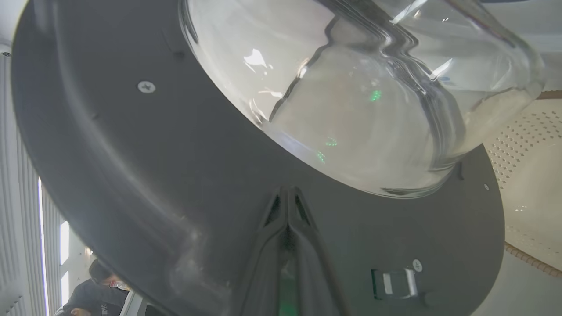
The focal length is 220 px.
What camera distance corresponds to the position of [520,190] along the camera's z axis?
1.200 feet

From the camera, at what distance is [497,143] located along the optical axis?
0.356 m

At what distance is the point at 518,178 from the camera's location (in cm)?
37.2

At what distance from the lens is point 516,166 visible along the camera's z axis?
0.368 metres
